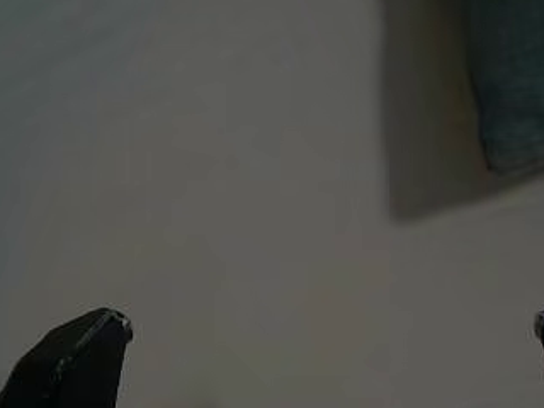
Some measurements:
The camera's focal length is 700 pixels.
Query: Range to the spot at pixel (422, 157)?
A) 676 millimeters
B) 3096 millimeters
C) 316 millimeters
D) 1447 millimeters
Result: C) 316 millimeters
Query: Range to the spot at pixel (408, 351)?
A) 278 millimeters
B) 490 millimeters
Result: A) 278 millimeters
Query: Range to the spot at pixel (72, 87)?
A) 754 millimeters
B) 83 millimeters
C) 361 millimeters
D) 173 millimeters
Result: C) 361 millimeters
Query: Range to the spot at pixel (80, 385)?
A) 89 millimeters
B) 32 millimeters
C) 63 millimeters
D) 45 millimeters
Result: A) 89 millimeters
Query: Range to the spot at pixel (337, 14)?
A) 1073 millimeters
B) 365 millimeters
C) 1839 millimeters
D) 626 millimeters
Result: B) 365 millimeters
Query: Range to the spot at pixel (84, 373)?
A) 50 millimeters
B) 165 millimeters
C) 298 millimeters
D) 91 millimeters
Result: D) 91 millimeters
